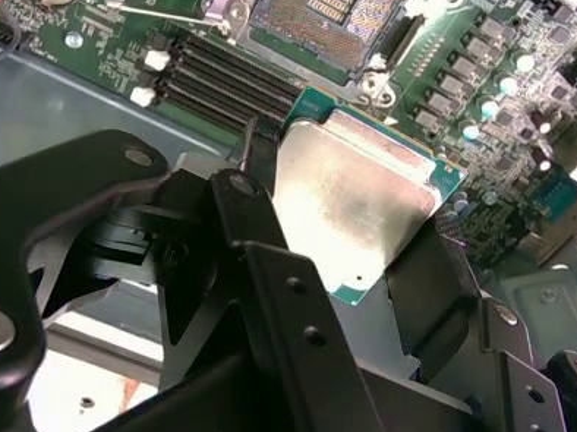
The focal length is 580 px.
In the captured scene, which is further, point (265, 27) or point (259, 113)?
point (259, 113)

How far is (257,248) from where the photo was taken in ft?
0.308

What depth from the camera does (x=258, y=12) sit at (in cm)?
26.4

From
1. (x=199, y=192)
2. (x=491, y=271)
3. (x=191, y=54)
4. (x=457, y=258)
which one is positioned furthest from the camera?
(x=491, y=271)

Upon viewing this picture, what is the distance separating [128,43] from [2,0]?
0.056 metres

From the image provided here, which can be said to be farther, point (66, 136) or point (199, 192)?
point (66, 136)

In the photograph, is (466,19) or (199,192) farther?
(466,19)

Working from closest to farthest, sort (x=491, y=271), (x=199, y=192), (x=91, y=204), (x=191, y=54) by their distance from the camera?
(x=91, y=204) → (x=199, y=192) → (x=191, y=54) → (x=491, y=271)

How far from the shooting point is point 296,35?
0.270 m

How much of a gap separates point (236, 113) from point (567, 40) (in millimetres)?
161

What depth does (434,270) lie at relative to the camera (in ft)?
0.466

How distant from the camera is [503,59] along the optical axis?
273 millimetres

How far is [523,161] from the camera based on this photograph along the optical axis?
0.304m

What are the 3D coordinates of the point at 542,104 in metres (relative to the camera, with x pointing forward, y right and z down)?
(0.284, 0.126, -0.055)

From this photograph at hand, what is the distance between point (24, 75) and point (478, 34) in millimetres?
212

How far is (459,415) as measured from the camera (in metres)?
0.092

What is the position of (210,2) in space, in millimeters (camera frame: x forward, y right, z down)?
(264, -35, -97)

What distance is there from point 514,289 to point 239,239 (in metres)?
0.222

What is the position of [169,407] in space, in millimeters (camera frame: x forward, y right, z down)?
(70, -14, 23)

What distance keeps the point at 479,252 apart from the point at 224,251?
0.270 meters

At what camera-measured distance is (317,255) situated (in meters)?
0.156

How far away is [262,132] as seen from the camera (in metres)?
0.147

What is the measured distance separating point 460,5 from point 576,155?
92 millimetres
